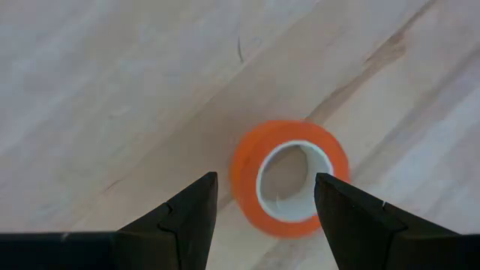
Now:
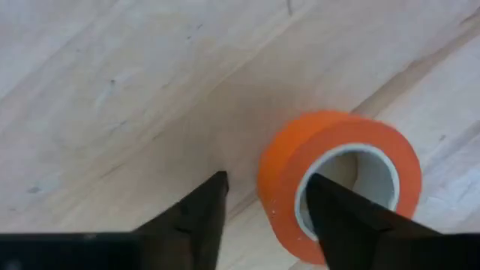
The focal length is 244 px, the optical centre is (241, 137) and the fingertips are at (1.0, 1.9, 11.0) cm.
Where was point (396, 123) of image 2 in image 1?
[333, 132]
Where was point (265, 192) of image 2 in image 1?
[235, 184]
